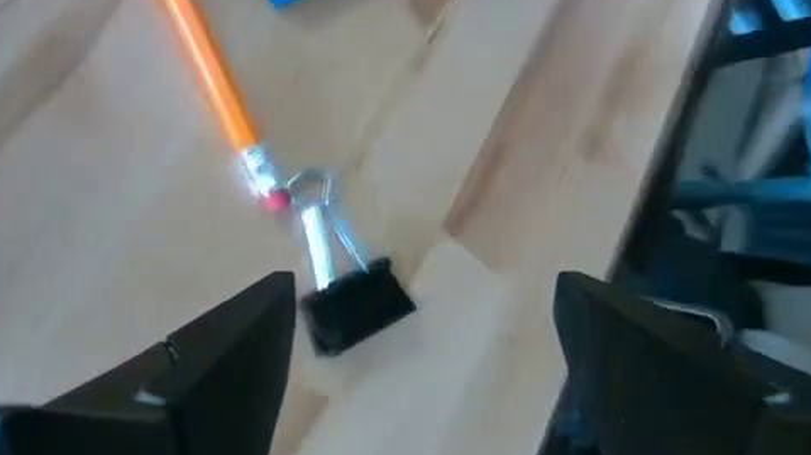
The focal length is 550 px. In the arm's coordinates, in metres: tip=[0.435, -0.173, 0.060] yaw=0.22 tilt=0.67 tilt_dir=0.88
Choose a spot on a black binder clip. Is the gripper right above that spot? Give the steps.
Black binder clip: at (356, 306)
Going straight down, the gripper lands at: (289, 273)
Offset right in the picture ≈ 0.019 m
Offset up in the picture ≈ -0.010 m
Picture right, in the arm's axes = (cos(yaw), sin(yaw)) = (cos(0.22), sin(0.22)) = (0.976, 0.218)
Picture up, in the arm's axes = (-sin(yaw), cos(yaw)) = (-0.218, 0.976)
Move = offset right * picture right + offset up * picture up = 0.019 * (0.976, 0.218) + (-0.010) * (-0.218, 0.976) = (0.021, -0.006) m
Target = tip + move = (0.435, -0.173) + (0.021, -0.006) = (0.456, -0.179) m
Length of the move = sqrt(0.021^2 + (-0.006)^2) = 0.022 m
Lined up (within 0.02 m)? 0.022 >= 0.02, so no
